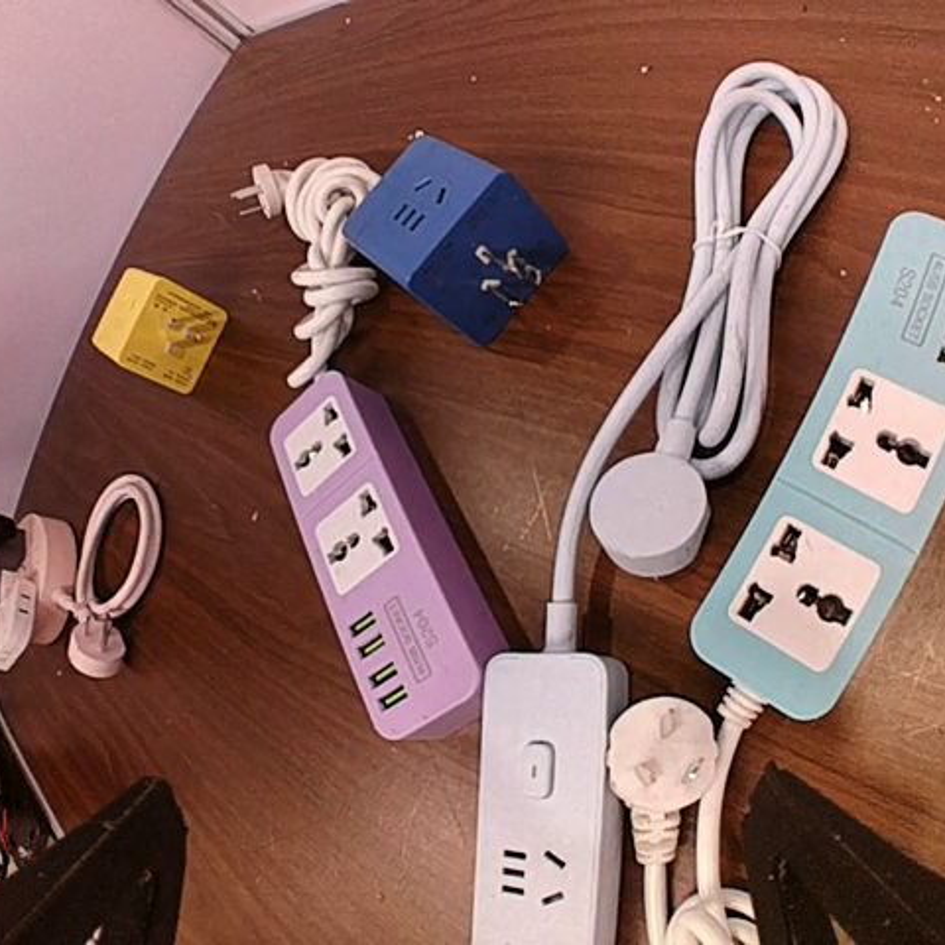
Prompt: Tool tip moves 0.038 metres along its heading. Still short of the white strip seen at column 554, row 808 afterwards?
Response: yes

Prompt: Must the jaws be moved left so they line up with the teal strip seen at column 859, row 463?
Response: no

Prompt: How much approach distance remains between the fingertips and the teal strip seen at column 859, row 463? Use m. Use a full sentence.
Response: The approach-axis offset between the TCP and the teal strip seen at column 859, row 463 is 0.089 metres.

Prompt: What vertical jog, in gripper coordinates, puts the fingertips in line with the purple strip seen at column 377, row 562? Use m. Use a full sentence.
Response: The up/down move of the end effector in its own frame that lines it up with the purple strip seen at column 377, row 562 is 0.045 metres down.

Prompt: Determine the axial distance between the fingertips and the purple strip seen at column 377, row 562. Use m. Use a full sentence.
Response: Along the gripper's pointing direction, the purple strip seen at column 377, row 562 lies ahead of the fingertips by 0.151 metres.

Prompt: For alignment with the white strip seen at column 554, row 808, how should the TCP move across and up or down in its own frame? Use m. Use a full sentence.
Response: To center the white strip seen at column 554, row 808 on the tool axis, the gripper moves 0.029 metres right and 0.085 metres down.

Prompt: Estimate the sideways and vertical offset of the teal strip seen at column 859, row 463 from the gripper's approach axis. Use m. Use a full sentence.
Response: The alignment correction needed for the teal strip seen at column 859, row 463 in the gripper's own frame is 0.112 metres right and 0.022 metres up.

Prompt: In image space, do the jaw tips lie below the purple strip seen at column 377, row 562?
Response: Yes.

